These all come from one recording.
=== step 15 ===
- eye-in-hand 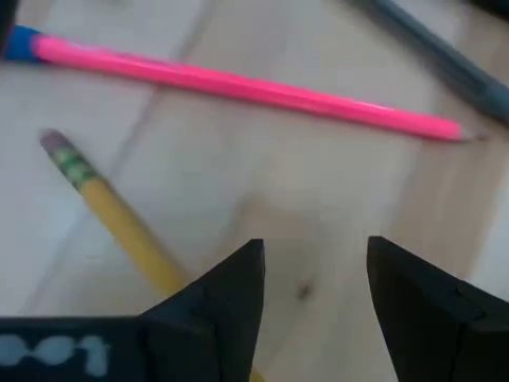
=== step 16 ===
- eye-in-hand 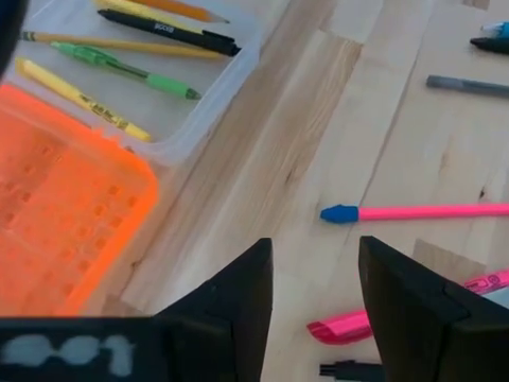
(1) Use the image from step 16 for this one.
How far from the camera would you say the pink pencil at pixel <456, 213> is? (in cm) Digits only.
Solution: 22.0
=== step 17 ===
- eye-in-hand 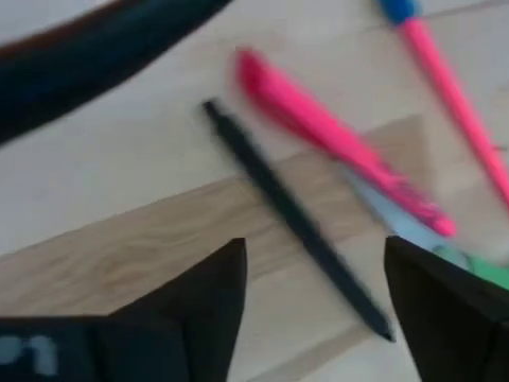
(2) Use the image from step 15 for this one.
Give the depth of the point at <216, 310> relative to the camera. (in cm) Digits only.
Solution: 6.3
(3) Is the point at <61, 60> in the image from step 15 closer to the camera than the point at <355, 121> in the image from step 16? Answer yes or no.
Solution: yes
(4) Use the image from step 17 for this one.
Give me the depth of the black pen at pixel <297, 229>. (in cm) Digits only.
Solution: 15.0
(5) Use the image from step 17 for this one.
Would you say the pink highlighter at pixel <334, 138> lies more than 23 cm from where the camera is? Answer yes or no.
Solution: no
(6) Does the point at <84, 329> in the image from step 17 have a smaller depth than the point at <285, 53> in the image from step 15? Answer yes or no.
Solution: yes
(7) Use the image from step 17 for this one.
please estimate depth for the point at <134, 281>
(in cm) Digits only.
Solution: 13.9
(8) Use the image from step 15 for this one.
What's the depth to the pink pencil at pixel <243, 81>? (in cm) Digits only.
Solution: 12.1
